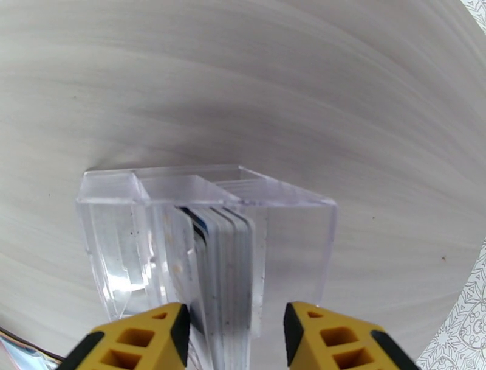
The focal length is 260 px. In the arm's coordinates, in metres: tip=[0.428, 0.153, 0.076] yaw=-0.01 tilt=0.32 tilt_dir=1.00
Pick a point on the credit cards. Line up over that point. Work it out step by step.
Credit cards: at (225, 261)
Going straight down, the gripper lands at: (247, 315)
Error right in the image ≈ -0.009 m
Error up in the image ≈ 0.033 m
Image right, in the arm's axes = (cos(yaw), sin(yaw)) = (cos(-0.01), sin(-0.01)) = (1.000, -0.010)
Image up, in the arm's axes = (-sin(yaw), cos(yaw)) = (0.010, 1.000)
Move = error right · image right + error up · image up = -0.009 · (1.000, -0.010) + 0.033 · (0.010, 1.000) = (-0.009, 0.033) m
Target = tip + move = (0.428, 0.153) + (-0.009, 0.033) = (0.419, 0.186) m
Distance to move = √((-0.009)² + 0.033²) = 0.034 m
Lined up before moving (within 0.02 m)? 0.034 ≥ 0.02, so no
